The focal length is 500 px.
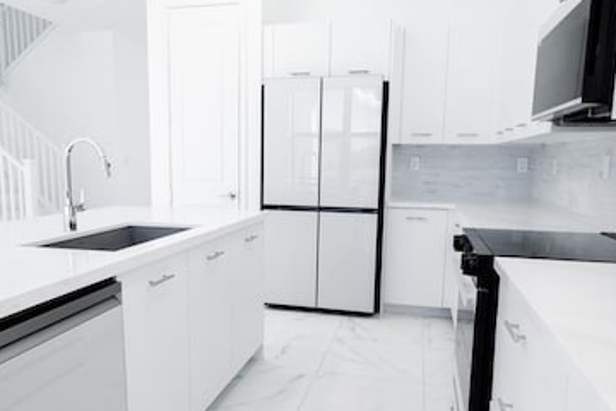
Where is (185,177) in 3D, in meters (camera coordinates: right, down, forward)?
(-0.95, -0.21, 3.81)

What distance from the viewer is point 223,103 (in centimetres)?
372

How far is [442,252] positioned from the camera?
11.9ft

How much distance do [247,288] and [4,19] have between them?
264 inches

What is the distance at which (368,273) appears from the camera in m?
3.59

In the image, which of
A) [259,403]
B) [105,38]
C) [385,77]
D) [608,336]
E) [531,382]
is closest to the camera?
[608,336]

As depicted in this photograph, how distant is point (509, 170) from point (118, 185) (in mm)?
5066

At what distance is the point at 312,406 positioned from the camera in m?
2.32

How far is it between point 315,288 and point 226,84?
1.64 m

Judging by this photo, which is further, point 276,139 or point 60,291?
point 276,139

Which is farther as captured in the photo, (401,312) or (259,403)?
(401,312)

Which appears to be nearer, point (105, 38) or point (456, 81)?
point (456, 81)

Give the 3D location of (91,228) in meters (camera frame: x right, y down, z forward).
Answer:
(-0.92, 0.10, 2.06)

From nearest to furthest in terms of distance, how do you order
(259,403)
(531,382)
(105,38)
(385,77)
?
(531,382)
(259,403)
(385,77)
(105,38)

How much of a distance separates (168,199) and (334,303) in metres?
1.53

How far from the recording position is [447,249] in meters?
3.60

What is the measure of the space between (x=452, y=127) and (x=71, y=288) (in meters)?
3.14

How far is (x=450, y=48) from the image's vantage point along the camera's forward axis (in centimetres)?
371

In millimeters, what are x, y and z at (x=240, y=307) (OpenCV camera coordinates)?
(-340, 509, 2441)

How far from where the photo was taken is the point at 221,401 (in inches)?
92.2

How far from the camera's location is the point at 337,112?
3.52 meters

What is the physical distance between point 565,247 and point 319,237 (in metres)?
1.99

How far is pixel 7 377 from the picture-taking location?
978mm
